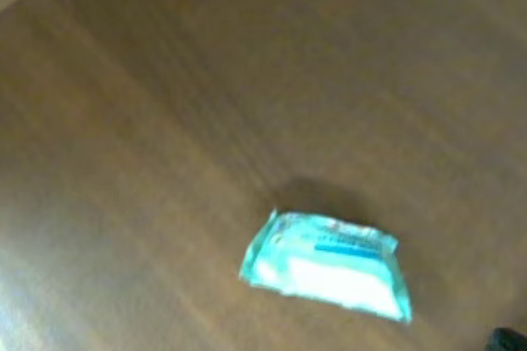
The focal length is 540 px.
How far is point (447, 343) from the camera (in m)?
0.410
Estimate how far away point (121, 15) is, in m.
0.525
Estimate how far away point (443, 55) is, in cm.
48.0
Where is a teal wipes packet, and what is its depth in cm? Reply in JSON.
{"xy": [321, 259], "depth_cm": 38.9}
